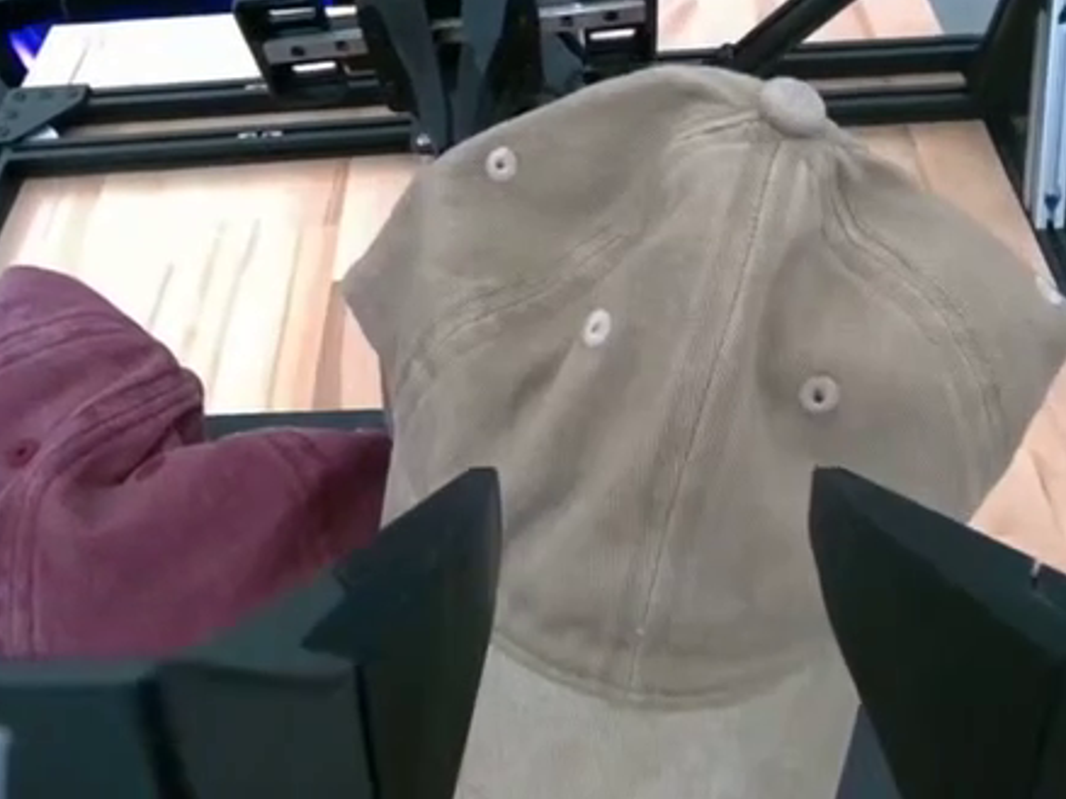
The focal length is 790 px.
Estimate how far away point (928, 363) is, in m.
0.164
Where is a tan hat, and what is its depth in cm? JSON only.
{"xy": [685, 312], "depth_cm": 16.8}
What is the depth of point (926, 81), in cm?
59.5
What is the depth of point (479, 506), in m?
0.091
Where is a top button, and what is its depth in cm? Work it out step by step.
Pixel: (792, 108)
Endpoints: (767, 81), (819, 133)
Size in the image = √((819 − 767)² + (133 − 81)²) = 74 px
Physical size ≈ 1.6 cm
Distance from the camera = focal length × physical size / size in the image = 790 × 1.6 / 74 = 17.1 cm
